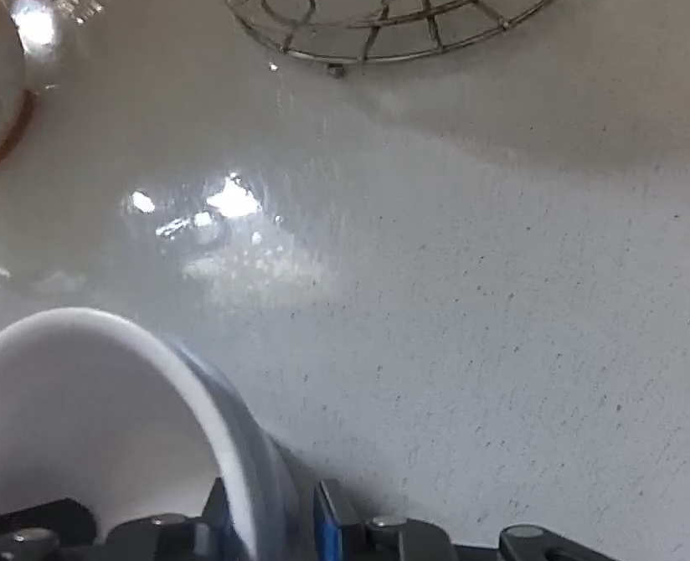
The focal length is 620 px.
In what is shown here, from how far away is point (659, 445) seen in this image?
14.9cm

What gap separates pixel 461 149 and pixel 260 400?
0.345ft

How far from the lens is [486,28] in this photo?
211 millimetres

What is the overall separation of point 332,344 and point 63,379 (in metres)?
0.08

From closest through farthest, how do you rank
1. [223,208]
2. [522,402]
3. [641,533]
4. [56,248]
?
[641,533]
[522,402]
[223,208]
[56,248]

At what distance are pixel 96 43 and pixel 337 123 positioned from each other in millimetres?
168

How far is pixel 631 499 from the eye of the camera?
0.480 feet

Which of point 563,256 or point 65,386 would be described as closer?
point 65,386

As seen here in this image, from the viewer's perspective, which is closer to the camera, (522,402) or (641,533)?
(641,533)

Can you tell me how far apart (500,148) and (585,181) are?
0.099 ft

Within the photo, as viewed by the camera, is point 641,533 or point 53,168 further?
point 53,168

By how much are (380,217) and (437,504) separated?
9.2 cm

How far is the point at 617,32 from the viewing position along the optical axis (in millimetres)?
194

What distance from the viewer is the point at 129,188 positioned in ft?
0.81

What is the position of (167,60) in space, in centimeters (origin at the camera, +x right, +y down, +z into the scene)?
(-8.1, -10.5, 27.0)

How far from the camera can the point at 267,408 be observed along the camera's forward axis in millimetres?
190

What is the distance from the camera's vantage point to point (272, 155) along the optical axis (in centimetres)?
22.6

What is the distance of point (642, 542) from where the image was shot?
14.1cm

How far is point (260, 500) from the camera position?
11.0 cm

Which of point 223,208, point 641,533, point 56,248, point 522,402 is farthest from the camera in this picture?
point 56,248

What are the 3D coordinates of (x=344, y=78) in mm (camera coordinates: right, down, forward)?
(1, -77, 227)

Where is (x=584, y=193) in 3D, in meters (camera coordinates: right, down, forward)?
(0.074, -0.028, 0.180)

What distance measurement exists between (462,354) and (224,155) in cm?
12.2
